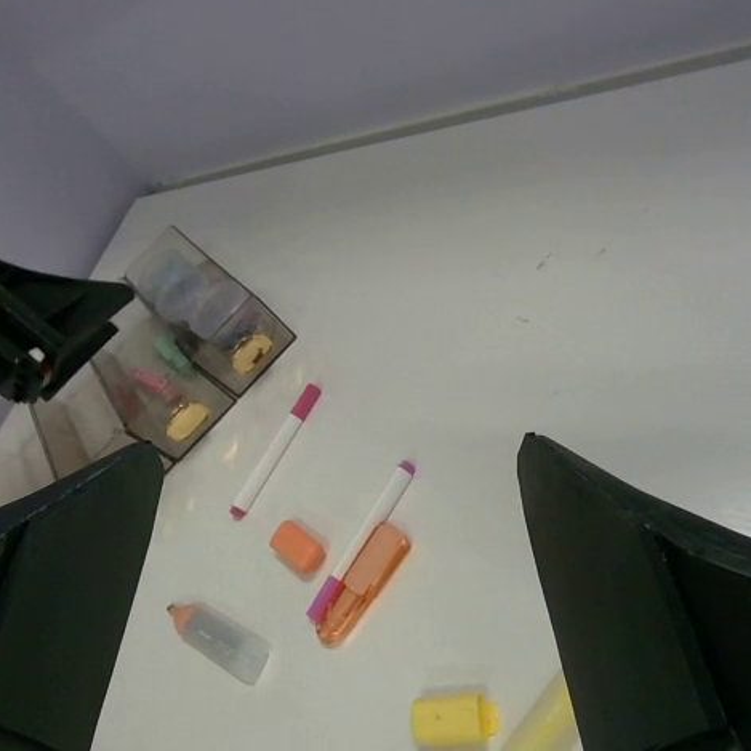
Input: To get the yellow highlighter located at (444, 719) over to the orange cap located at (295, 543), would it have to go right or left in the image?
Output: Left.
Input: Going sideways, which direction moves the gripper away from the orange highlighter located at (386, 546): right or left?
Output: Left.
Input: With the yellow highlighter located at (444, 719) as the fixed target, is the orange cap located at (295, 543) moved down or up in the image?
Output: Down.
